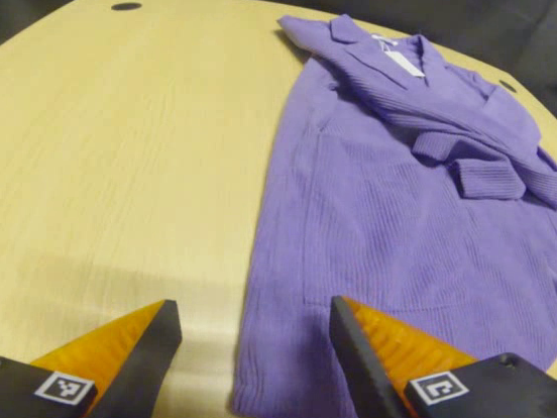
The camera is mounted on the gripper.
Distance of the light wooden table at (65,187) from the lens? ~20.9 centimeters.
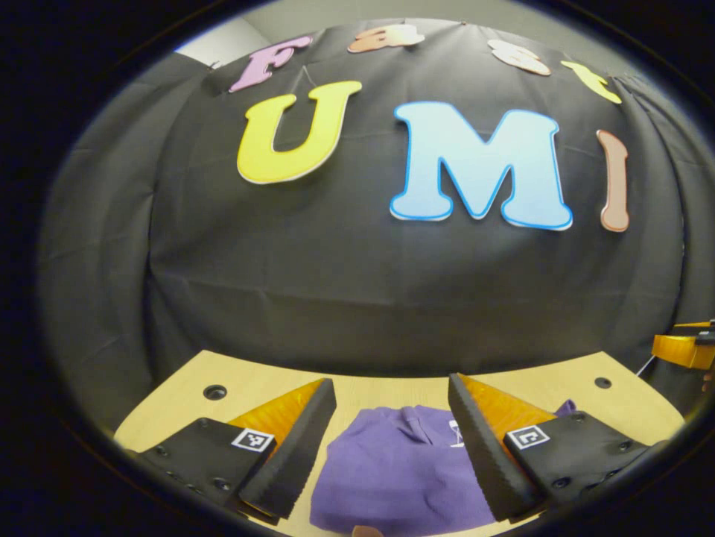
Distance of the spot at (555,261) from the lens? ~41.4 centimeters.
